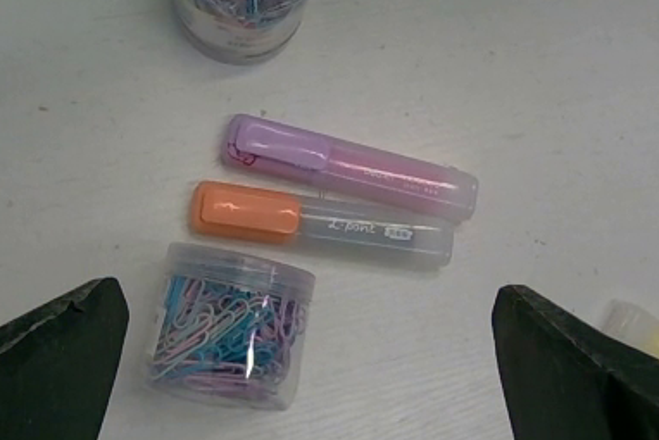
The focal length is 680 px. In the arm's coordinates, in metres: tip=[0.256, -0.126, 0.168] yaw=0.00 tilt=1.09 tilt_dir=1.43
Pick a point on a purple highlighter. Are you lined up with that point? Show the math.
Purple highlighter: pixel (347, 166)
Going straight down, the gripper lands at: (248, 317)
Error right in the image ≈ 0.047 m
Error up in the image ≈ 0.068 m
Image right, in the arm's axes = (cos(yaw), sin(yaw)) = (cos(0.00), sin(0.00)) = (1.000, 0.000)
Image up, in the arm's axes = (-sin(yaw), cos(yaw)) = (0.000, 1.000)
Move = error right · image right + error up · image up = 0.047 · (1.000, 0.000) + 0.068 · (0.000, 1.000) = (0.047, 0.068) m
New position = tip + move = (0.256, -0.126) + (0.047, 0.068) = (0.303, -0.058) m
Distance to move = √(0.047² + 0.068²) = 0.083 m
Lined up (within 0.02 m)? 0.083 ≥ 0.02, so no
